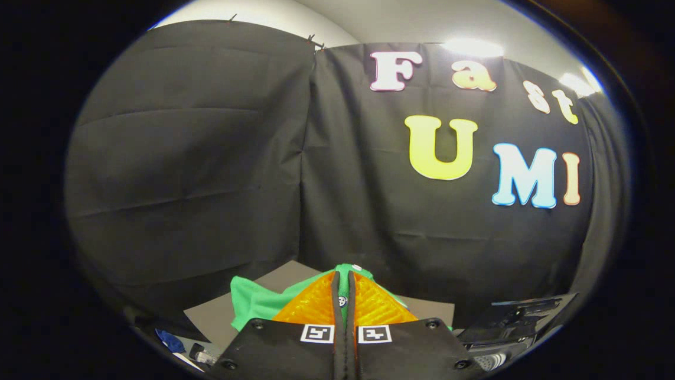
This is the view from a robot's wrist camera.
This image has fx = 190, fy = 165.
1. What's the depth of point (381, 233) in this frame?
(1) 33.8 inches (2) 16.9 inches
1
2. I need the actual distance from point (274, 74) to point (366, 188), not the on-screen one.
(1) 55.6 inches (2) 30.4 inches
2
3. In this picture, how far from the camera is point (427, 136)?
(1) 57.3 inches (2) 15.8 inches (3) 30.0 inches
3
